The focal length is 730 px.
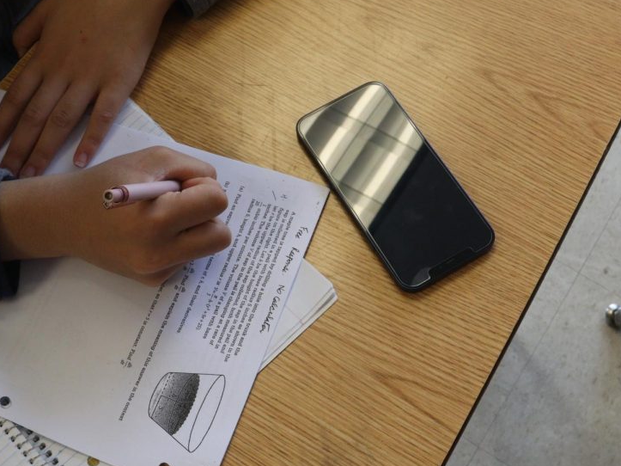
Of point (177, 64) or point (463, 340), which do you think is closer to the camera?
point (463, 340)

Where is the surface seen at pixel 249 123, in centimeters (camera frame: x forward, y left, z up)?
(63, 5, 10)

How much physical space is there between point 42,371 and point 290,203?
235mm

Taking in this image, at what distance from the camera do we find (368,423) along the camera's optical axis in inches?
21.0

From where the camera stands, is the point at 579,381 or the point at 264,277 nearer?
the point at 264,277

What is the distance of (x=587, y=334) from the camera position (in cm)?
127

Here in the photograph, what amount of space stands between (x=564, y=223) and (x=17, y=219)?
1.43 ft

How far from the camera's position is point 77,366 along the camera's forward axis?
0.55 m

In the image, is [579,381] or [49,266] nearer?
[49,266]

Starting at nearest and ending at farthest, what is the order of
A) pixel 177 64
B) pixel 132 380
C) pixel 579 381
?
1. pixel 132 380
2. pixel 177 64
3. pixel 579 381

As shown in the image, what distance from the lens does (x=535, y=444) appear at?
1206 mm

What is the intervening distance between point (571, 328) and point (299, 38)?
0.84m

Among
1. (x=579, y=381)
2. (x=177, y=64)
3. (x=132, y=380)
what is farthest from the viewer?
(x=579, y=381)

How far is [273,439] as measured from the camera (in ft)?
1.73

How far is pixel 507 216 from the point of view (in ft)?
1.96

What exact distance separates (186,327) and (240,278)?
0.06 m

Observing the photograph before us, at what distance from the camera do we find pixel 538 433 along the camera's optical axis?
121 centimetres

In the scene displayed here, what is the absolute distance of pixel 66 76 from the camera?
64cm

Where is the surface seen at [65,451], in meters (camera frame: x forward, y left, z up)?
(0.53, 0.18, -0.16)

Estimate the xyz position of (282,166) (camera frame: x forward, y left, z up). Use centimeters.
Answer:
(62, 2, 6)

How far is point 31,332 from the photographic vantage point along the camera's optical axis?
559mm

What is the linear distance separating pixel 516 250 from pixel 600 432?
0.76 metres

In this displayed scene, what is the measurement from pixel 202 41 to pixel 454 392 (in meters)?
0.38
